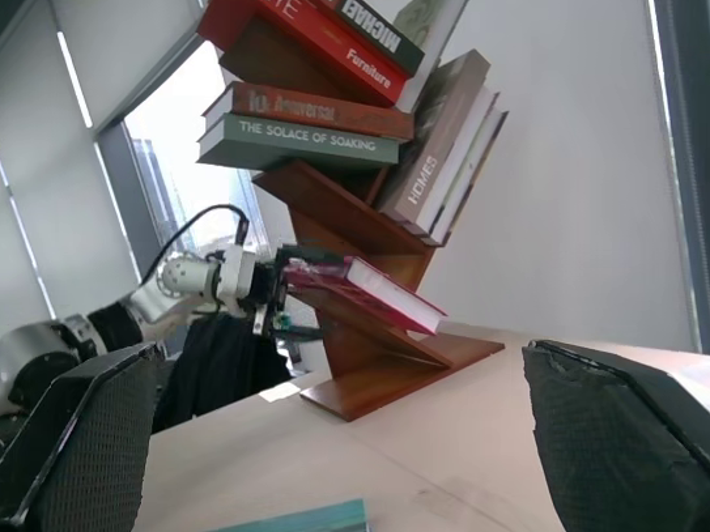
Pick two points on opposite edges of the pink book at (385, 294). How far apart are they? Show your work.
Actual size ~ 19.4 cm
Edges: (294, 265), (445, 314)
Size in pixels = sqrt((445 - 294)**2 + (314 - 265)**2) = 159 px
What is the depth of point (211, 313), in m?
0.609
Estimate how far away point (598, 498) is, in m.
0.076
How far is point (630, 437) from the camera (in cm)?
6.8
